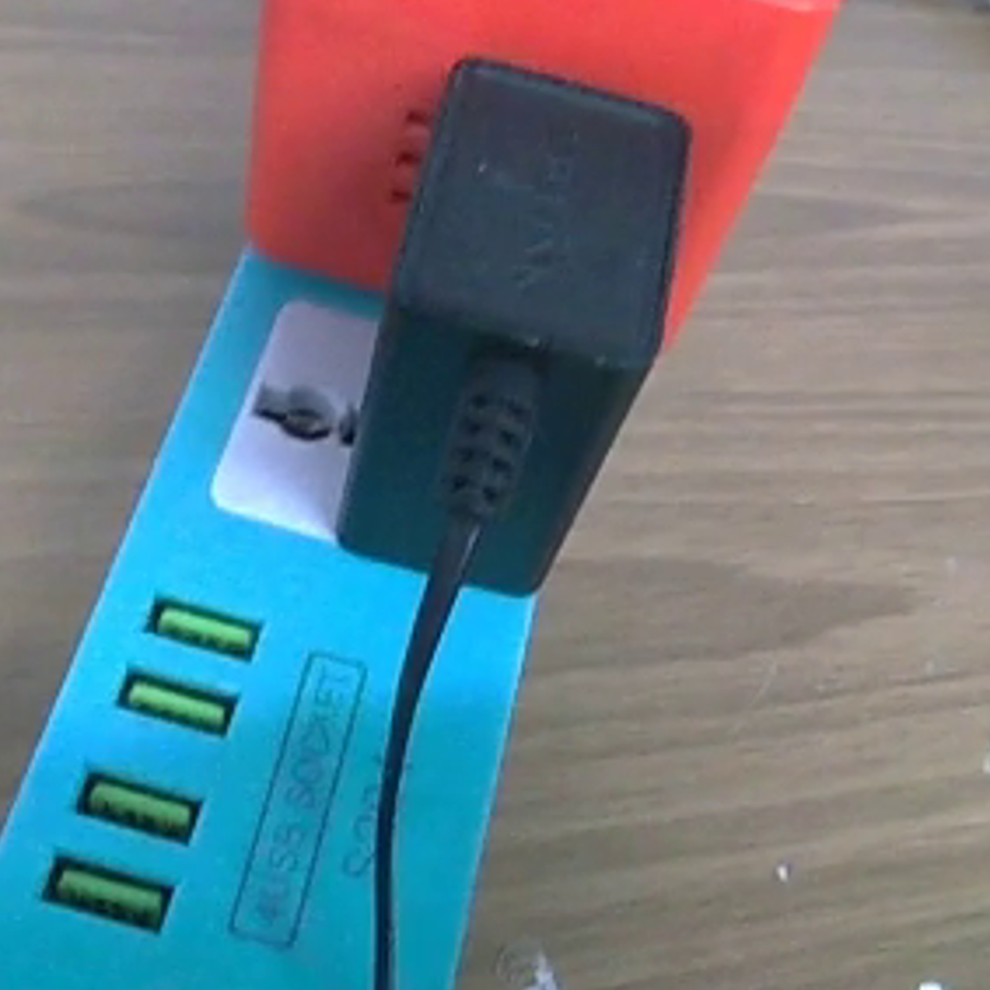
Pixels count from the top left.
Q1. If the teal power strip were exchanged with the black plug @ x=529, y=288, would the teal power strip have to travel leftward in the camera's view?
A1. no

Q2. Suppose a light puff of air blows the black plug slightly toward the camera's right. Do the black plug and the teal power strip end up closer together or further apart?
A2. further apart

